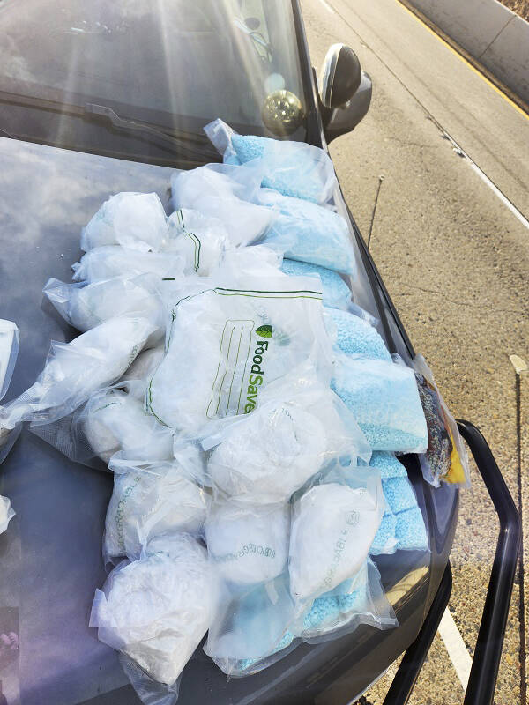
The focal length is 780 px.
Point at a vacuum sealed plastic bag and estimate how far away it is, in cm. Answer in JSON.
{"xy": [235, 350], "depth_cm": 149.8}
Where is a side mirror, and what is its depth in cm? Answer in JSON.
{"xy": [347, 111], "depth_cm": 226.7}
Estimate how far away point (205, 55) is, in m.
2.081
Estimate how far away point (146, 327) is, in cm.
157.1
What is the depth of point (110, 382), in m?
1.546
